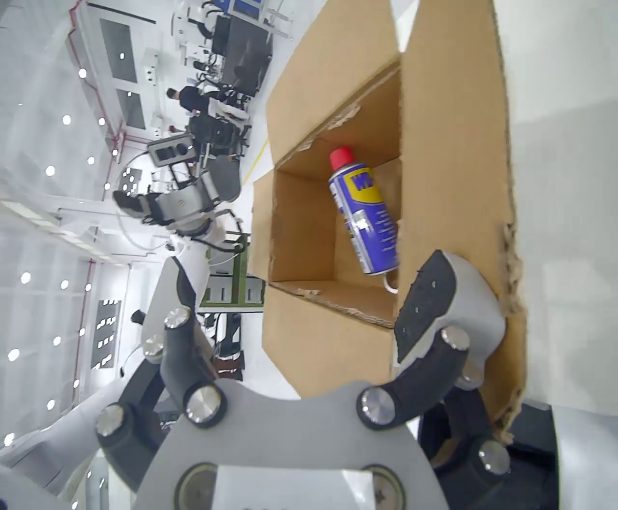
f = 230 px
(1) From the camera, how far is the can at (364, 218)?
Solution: 32.6 centimeters, roughly.
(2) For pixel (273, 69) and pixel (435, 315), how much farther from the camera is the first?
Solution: Just about 318.8 centimeters.
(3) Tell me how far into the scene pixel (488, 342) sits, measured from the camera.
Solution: Its depth is about 7.1 centimeters.
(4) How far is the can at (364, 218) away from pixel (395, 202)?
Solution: Approximately 7.9 centimeters.
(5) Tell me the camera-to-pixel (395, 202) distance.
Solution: It's roughly 36.6 centimeters from the lens.
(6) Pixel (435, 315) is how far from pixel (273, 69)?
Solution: They're about 410.4 centimeters apart.
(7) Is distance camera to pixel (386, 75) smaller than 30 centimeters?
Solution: yep
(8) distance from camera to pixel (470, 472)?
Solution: About 5.2 centimeters from the camera.
